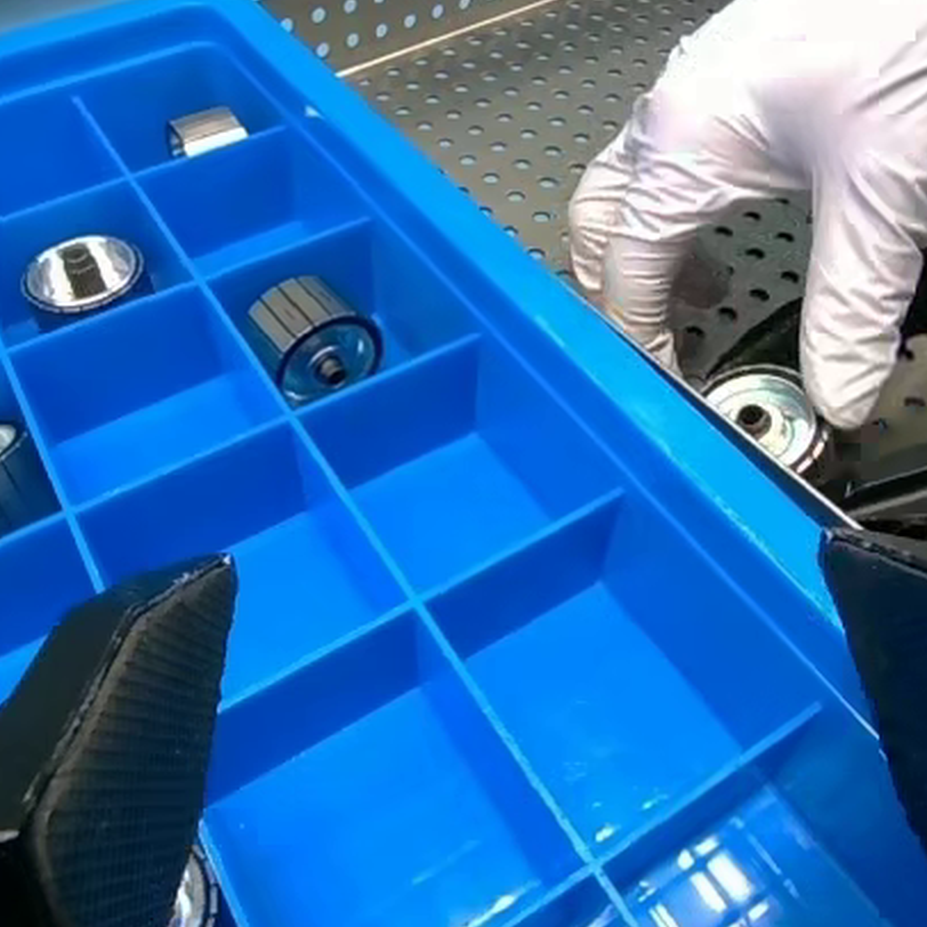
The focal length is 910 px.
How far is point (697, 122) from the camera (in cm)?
22.2
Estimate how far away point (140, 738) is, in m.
0.075
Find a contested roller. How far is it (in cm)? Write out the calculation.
Position in the image: (768, 405)
Opposite edges: (731, 371), (821, 448)
Apparent size = √((821 - 731)² + (448 - 371)²) = 118 px
Actual size ≈ 3.1 cm
Depth = focal length × actual size / apparent size = 910 × 3.1 / 118 = 23.9 cm
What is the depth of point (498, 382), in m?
0.218
